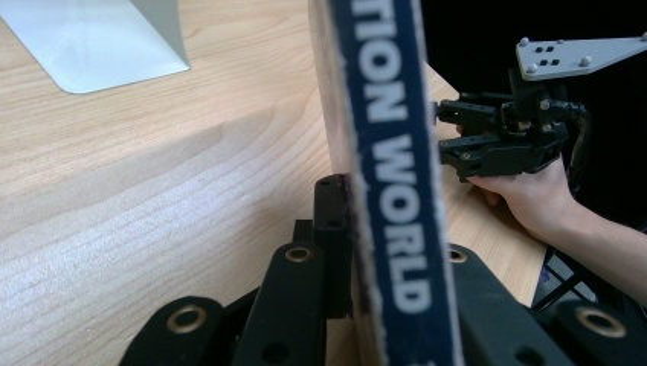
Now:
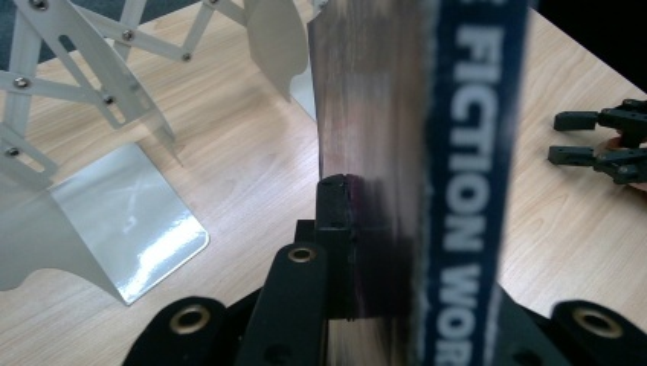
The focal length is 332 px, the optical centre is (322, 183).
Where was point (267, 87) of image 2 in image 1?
out of view
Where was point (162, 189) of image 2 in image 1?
out of view
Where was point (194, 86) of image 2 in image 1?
out of view
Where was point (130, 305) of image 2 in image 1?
out of view
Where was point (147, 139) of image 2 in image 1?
out of view
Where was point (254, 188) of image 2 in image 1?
out of view
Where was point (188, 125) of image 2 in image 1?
out of view
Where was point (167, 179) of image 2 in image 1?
out of view
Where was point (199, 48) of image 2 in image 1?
out of view
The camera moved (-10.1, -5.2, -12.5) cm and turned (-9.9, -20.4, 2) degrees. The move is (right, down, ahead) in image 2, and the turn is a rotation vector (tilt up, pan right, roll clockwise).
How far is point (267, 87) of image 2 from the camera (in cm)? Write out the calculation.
Same point in image 1: out of view, so can't triangulate
Estimated depth ≈ 37.6 cm
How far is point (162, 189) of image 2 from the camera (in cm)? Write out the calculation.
Same point in image 1: out of view, so can't triangulate
Estimated depth ≈ 31.2 cm
